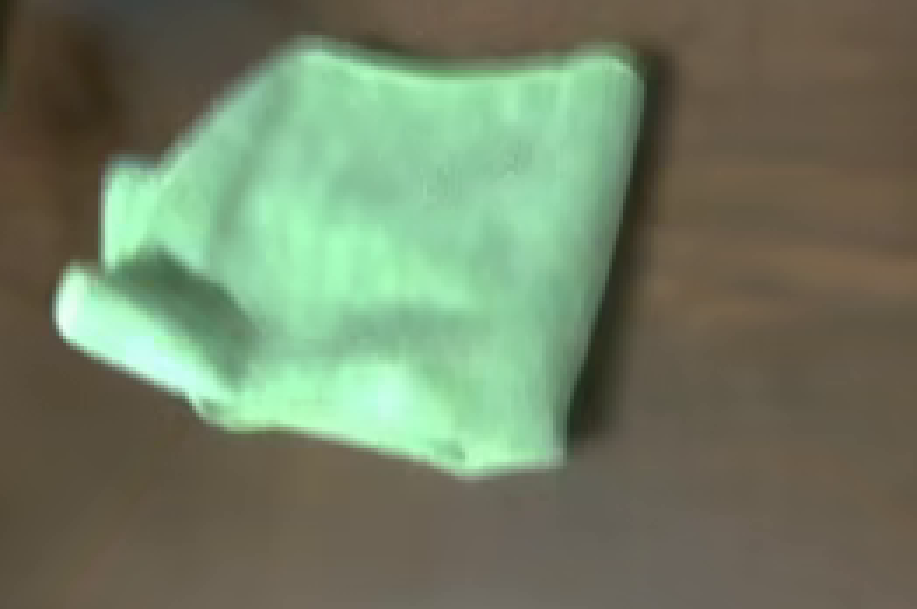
the loosely green microfibre cloth - width = 16.3 centimetres
the loosely green microfibre cloth depth estimate = 34.3 centimetres
